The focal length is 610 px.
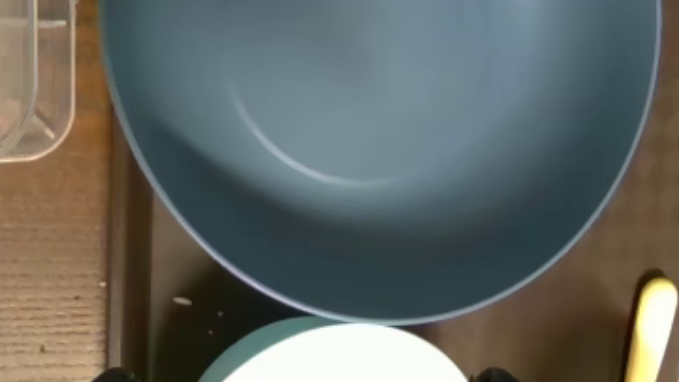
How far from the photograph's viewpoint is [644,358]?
1.020ft

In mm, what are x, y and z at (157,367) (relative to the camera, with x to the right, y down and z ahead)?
(-70, 68, 230)

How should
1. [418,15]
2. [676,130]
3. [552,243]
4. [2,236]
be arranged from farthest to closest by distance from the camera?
[676,130] → [418,15] → [552,243] → [2,236]

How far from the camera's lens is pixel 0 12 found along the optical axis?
0.580 ft

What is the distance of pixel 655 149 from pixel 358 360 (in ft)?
0.606

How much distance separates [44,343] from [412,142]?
6.39 inches

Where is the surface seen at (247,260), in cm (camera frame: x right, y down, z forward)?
(-3.0, 2.2, 19.3)

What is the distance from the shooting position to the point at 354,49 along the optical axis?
243 millimetres

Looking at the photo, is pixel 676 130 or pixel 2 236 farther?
pixel 676 130

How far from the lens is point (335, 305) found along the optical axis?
206mm

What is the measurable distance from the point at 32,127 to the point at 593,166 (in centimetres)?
20.7

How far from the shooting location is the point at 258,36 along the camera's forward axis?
0.749 ft

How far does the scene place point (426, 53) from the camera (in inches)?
10.06

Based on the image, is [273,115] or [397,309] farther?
[273,115]

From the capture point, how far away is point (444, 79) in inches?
10.23

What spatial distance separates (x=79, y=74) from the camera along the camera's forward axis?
209 millimetres

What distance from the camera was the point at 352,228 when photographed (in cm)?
24.5

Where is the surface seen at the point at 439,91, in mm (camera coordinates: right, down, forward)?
(41, -42, 260)

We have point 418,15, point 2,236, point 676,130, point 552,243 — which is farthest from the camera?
point 676,130

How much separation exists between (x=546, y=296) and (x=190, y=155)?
181 mm

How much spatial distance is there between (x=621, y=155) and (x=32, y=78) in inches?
8.40

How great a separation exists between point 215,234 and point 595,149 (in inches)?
5.93

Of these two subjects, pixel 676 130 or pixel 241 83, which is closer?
pixel 241 83
